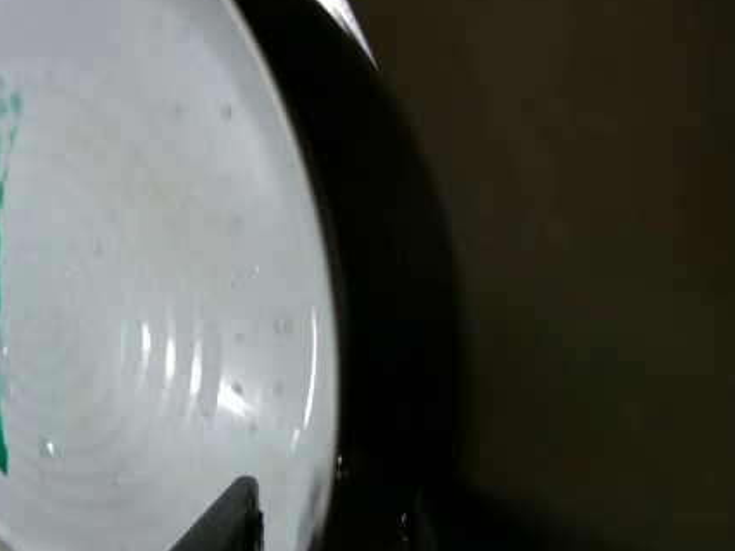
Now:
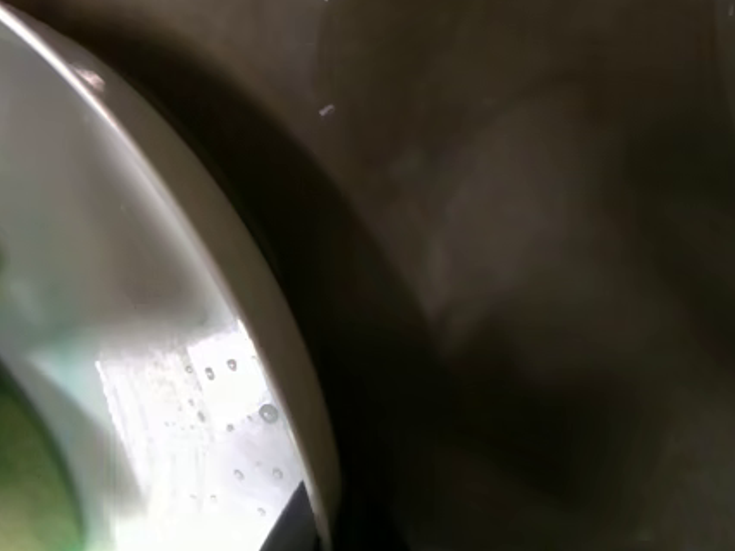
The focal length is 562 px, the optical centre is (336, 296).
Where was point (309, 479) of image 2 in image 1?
moved
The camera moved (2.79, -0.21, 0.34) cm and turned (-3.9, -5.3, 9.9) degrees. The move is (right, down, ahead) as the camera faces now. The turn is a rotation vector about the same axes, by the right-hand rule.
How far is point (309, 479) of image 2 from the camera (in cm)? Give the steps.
Match in image 1: it moved, so can't triangulate
Estimated depth ≈ 7.9 cm
